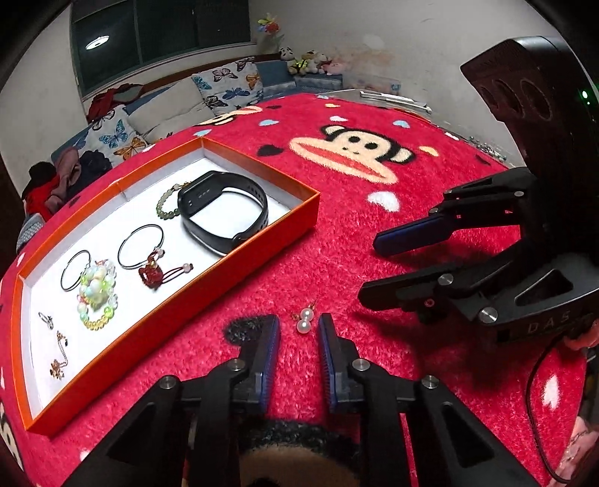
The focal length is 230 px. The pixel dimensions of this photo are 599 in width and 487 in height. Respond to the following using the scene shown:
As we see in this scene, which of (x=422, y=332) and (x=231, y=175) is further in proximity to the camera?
(x=231, y=175)

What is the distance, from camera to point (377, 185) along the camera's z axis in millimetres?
214

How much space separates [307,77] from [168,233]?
7.319 ft

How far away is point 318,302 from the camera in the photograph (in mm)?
137

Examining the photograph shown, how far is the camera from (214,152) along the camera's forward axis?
0.743 feet

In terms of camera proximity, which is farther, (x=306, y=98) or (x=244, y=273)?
(x=306, y=98)

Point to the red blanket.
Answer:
(337, 240)

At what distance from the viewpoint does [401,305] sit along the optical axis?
0.102 metres

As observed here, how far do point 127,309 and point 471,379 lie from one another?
0.753 ft

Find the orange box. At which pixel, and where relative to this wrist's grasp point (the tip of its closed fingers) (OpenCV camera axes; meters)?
(209,289), offset (-0.050, -0.019, -0.010)

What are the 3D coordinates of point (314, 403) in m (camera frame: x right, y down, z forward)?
(0.007, 0.071, 0.098)

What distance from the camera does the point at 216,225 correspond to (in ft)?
0.571

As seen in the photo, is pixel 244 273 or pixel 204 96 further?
pixel 204 96

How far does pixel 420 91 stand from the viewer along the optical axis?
1.266 m

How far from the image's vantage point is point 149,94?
3.530 feet

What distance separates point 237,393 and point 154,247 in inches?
5.52

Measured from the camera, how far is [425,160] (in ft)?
0.816

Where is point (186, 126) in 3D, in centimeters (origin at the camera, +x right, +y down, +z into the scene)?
(-77.9, -91.9, 124.3)

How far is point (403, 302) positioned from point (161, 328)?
0.126 meters
